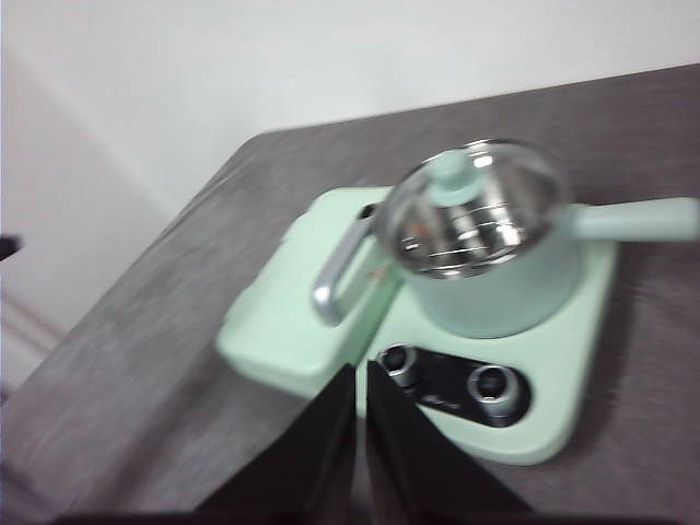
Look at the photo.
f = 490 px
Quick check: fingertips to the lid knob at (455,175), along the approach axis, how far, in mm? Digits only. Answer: 275
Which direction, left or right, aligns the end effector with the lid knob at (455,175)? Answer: right
